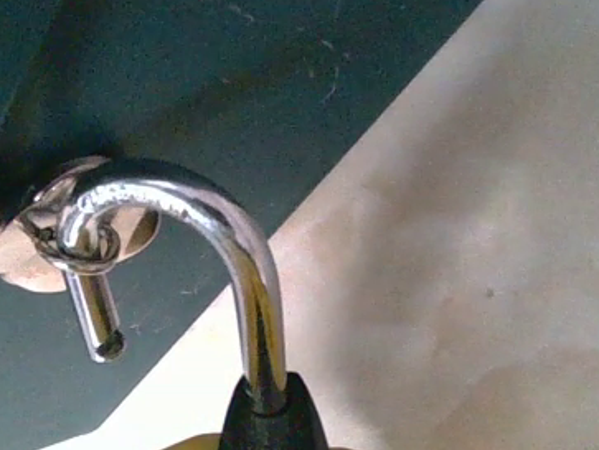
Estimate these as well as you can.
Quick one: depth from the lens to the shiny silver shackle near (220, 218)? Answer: around 6.6 cm
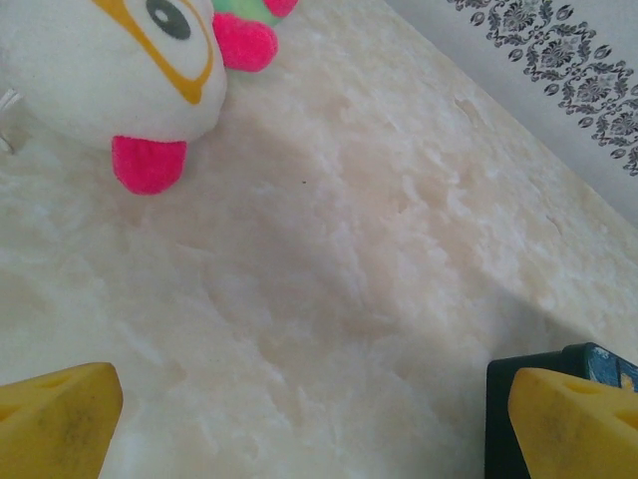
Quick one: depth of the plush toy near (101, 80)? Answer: around 16.7 cm
